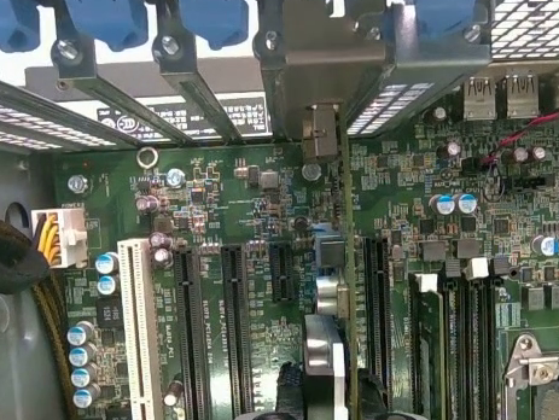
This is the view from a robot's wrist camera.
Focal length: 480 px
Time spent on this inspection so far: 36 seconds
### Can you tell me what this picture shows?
It shows the inside of an open computer case, looking down at a green circuit board with expansion slots, capacitors and metal slot brackets.

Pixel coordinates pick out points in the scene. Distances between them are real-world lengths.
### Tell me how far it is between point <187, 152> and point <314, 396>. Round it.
12 cm

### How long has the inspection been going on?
The inspection has been going on for 36 seconds.

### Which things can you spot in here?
I can see a green circuit board, black and white slots, capacitors, a white plug with yellow and black wires, a thin red wire, and metal brackets.

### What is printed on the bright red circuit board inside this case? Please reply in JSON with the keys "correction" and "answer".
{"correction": "The circuit board is green, not bright red.", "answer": "It has small white printed labels and markings next to its slots and components."}

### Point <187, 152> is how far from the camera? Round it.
21 cm

